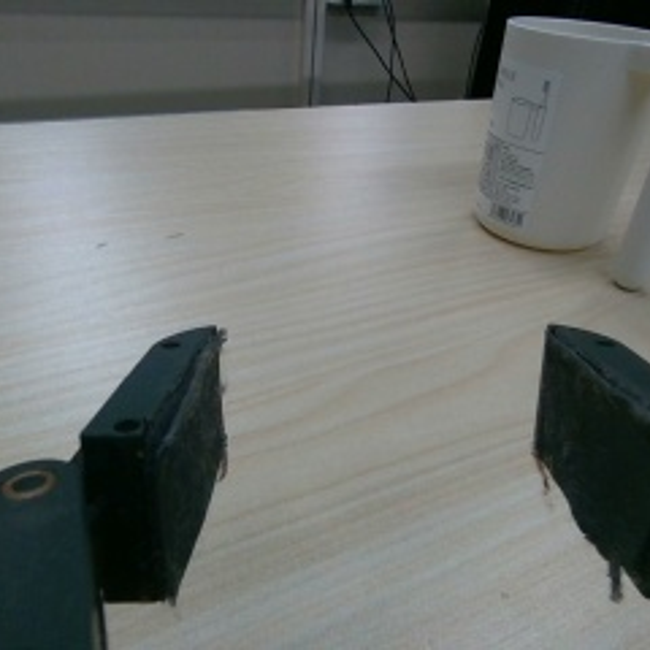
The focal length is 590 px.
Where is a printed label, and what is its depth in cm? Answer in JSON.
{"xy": [524, 101], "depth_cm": 26.1}
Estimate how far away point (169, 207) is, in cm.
30.2
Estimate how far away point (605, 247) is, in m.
0.304
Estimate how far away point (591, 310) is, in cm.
25.1
